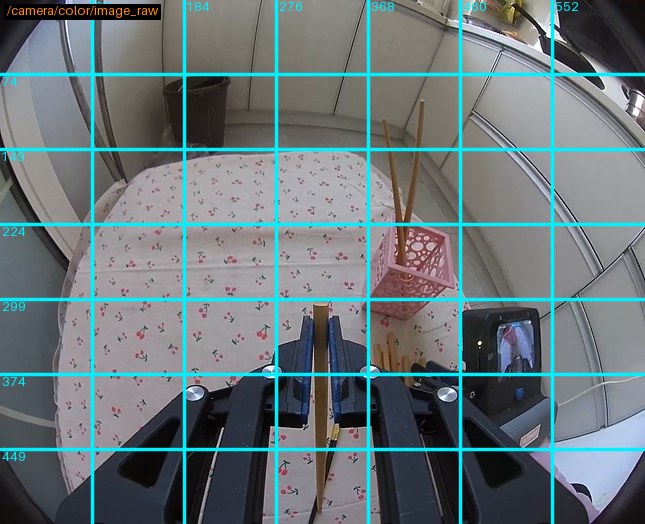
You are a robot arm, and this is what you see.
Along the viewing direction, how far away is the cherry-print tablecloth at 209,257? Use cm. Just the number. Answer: 30.6
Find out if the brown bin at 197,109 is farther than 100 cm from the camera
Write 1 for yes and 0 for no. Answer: 0
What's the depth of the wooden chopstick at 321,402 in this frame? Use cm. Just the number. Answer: 11.9
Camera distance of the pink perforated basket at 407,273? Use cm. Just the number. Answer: 22.7
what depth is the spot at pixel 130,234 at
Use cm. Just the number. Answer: 29.7
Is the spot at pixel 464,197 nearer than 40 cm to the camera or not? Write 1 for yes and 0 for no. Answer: 0
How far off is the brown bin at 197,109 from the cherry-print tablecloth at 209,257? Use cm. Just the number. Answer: 67.0
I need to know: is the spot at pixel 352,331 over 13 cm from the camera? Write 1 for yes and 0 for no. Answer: 1
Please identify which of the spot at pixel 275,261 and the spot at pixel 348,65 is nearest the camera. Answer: spot at pixel 275,261
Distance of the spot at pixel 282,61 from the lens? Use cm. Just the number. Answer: 77.1
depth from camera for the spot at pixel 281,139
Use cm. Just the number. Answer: 98.8
